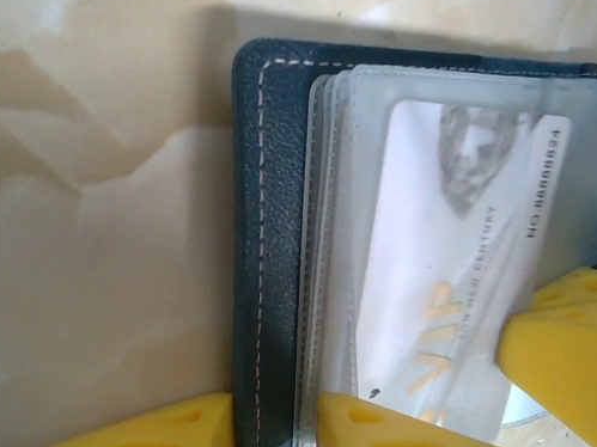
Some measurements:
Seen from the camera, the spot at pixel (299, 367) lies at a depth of 85 mm.
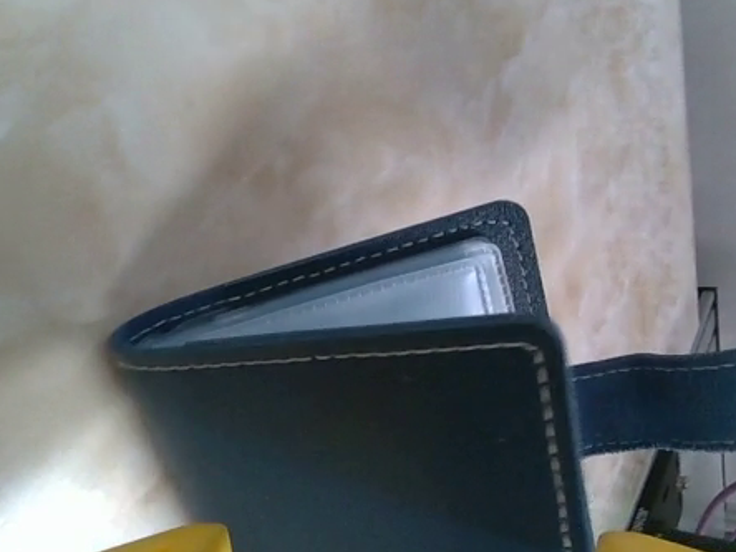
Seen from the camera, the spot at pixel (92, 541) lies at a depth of 114 mm.
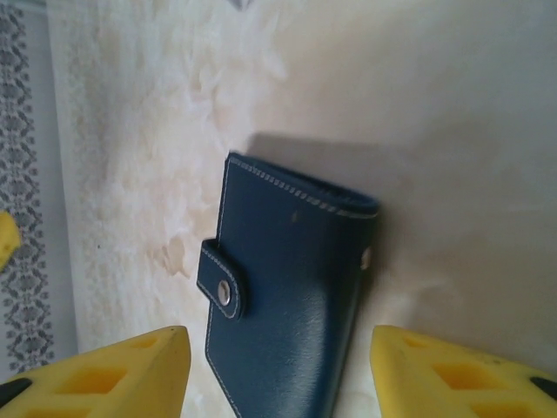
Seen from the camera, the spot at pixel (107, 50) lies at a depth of 320 mm.
